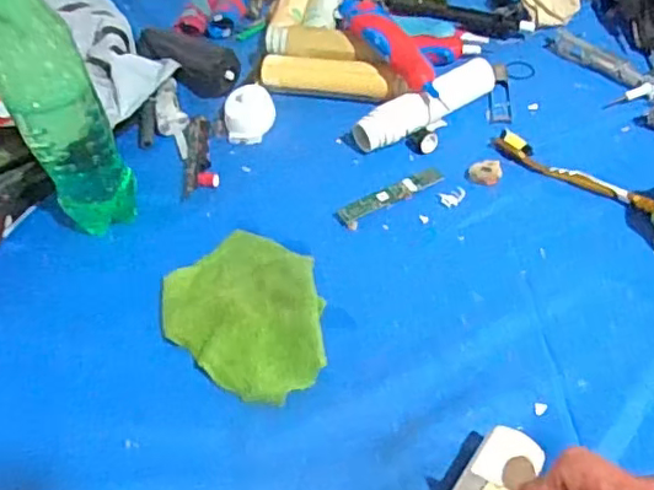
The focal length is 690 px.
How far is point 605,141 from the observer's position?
22.75 inches

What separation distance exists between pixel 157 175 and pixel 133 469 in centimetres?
27.5

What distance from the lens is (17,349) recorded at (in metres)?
0.507

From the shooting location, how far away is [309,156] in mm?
613

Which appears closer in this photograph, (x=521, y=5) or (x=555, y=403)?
(x=555, y=403)

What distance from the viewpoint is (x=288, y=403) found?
1.462 feet

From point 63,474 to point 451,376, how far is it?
25.0 cm

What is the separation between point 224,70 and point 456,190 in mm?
261

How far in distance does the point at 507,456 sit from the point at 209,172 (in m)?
0.352

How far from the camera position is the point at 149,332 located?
0.500m

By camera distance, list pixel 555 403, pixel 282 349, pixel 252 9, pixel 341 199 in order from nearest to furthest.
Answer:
pixel 555 403 < pixel 282 349 < pixel 341 199 < pixel 252 9

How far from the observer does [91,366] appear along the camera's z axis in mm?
486

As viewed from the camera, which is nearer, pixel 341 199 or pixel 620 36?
pixel 341 199

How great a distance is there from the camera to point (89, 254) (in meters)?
0.561

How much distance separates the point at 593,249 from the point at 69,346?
0.383 meters

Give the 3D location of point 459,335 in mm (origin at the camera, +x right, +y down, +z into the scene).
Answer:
(89, 61, 463)

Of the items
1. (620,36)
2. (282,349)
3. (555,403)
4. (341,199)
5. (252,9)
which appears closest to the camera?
(555,403)

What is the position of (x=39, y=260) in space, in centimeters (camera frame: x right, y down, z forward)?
(-22.8, 1.3, 56.4)

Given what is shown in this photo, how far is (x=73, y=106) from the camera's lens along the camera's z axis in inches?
19.76

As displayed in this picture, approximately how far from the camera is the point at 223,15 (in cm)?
75.5

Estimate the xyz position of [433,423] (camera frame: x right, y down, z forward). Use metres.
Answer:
(0.065, 0.109, 0.421)

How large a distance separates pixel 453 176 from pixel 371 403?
21.8 cm

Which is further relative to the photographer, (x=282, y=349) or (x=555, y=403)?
(x=282, y=349)
